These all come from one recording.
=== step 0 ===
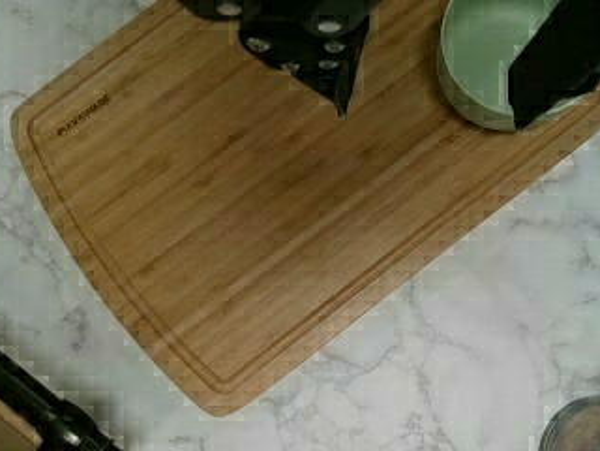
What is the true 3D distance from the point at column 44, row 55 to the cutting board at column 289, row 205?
That's roughly 24.3 centimeters.
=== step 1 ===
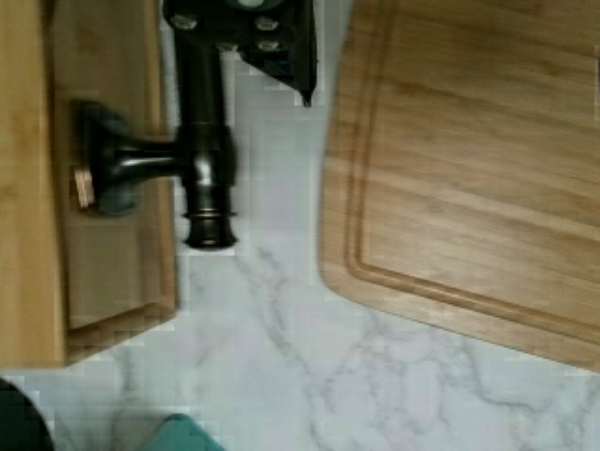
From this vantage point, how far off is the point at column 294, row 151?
35.1 centimeters, roughly.
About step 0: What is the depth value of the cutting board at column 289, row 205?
Maybe 44.7 centimeters.
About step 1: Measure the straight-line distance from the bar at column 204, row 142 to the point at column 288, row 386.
I'd say 16.9 centimeters.
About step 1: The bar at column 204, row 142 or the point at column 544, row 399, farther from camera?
The farther one is the point at column 544, row 399.
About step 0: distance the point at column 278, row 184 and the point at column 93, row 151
My estimate is 15.0 centimeters.
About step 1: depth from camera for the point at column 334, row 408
It's roughly 35.5 centimeters from the lens.
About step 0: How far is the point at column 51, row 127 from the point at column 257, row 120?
About 16.6 centimeters, straight-line.
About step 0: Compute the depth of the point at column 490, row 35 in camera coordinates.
About 44.3 centimeters from the camera.
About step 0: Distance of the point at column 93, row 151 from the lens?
About 46.5 centimeters.
